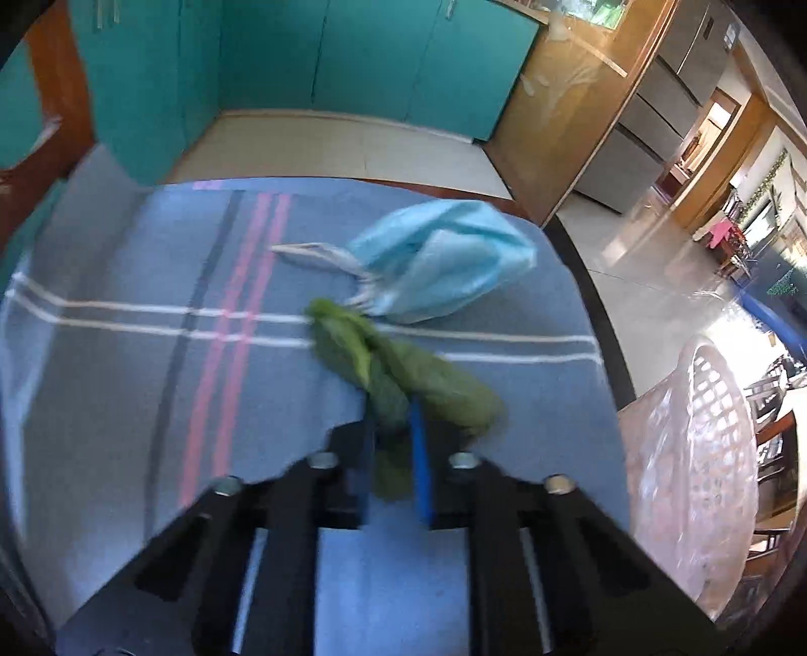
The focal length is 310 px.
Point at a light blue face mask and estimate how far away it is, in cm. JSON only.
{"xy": [444, 263], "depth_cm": 11.5}
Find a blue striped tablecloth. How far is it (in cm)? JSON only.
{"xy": [152, 313], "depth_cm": 12.7}
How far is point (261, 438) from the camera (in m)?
0.113
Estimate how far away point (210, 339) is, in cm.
12.9
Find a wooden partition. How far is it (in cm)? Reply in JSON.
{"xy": [570, 101], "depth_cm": 72.4}
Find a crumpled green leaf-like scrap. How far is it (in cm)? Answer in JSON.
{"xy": [404, 369], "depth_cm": 12.3}
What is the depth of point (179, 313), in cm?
13.1
